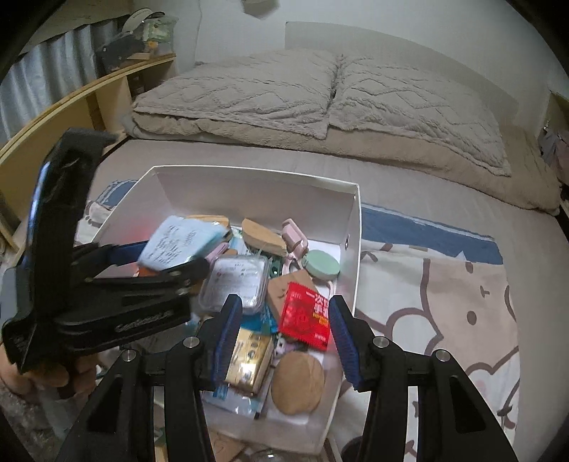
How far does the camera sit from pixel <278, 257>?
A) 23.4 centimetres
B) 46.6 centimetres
A
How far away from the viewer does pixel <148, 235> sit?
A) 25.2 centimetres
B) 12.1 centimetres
A
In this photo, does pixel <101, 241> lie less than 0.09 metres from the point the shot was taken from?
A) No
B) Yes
A
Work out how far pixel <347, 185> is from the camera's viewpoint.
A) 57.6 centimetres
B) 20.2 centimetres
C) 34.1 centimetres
B
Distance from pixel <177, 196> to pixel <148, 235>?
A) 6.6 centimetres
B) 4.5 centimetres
A
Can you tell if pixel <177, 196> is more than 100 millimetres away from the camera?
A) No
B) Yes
B
